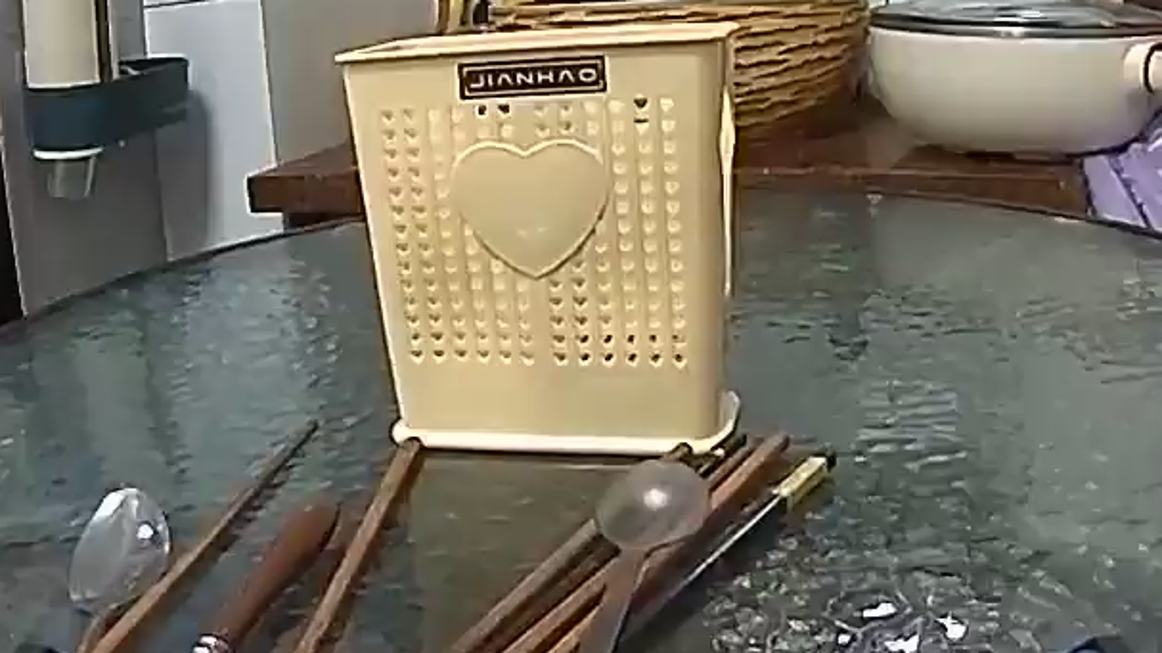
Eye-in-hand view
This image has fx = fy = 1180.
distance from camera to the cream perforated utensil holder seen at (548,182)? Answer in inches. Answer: 16.5
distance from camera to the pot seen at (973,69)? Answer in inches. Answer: 36.5
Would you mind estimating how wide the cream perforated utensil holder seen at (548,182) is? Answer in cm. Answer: 13.4
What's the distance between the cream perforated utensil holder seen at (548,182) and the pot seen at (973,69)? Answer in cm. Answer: 63.3
